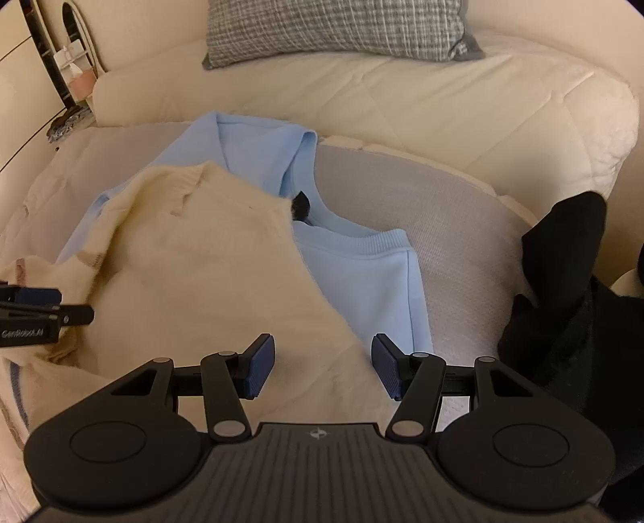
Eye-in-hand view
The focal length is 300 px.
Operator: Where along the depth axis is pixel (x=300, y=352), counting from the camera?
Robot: It's roughly 16.3 cm from the lens.
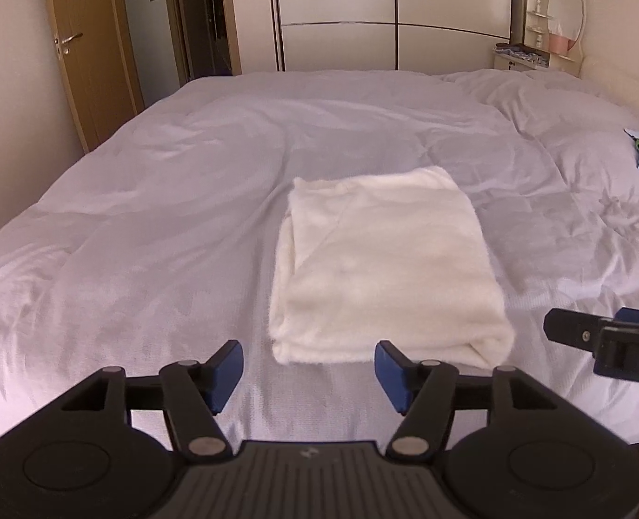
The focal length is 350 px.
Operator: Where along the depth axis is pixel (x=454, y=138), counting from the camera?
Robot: It's roughly 72.6 cm from the lens.
